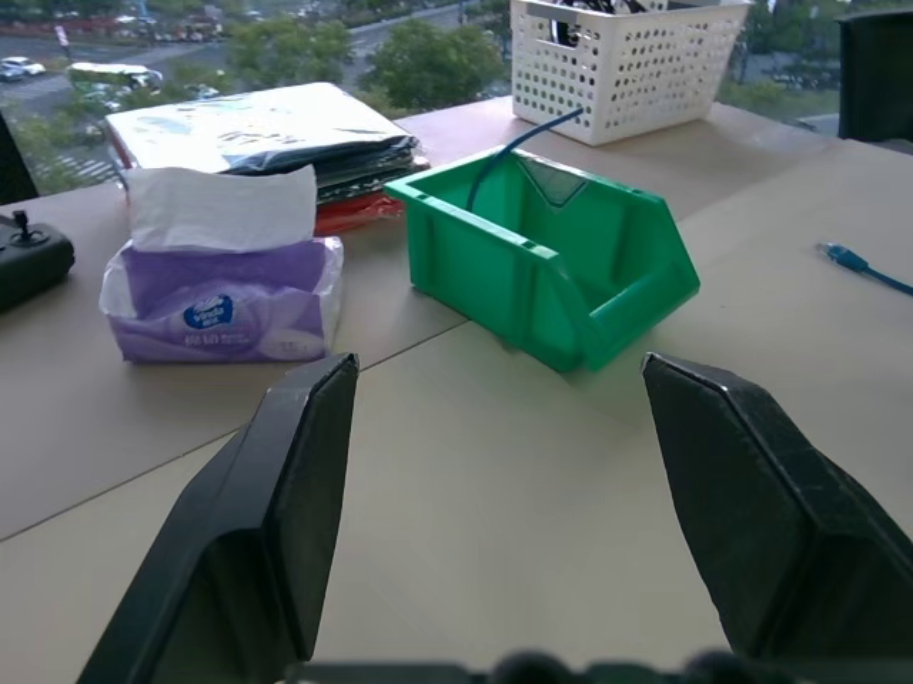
(1) Quick one: depth of the bin at (500, 262)?
Solution: approximately 31.0 cm
(2) Would a 7 cm slot accommodate the bin at (500, 262) widthwise? (yes/no)
Solution: no
